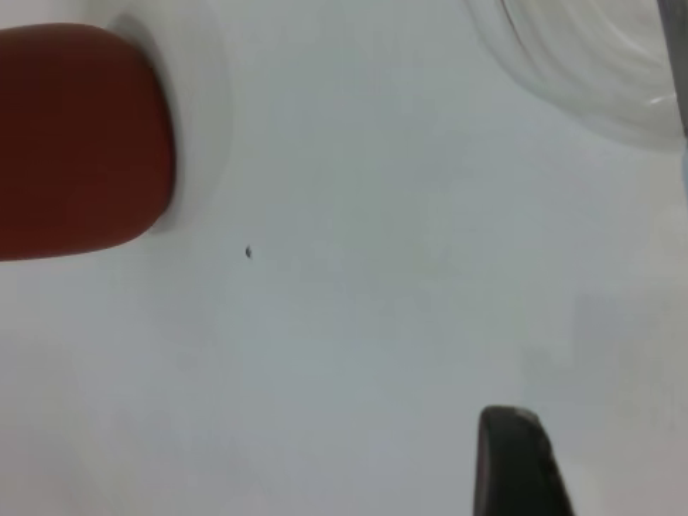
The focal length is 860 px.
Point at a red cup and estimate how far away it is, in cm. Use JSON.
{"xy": [37, 135], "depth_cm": 31.3}
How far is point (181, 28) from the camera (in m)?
0.324
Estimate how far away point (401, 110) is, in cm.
22.7
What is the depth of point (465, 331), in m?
0.223
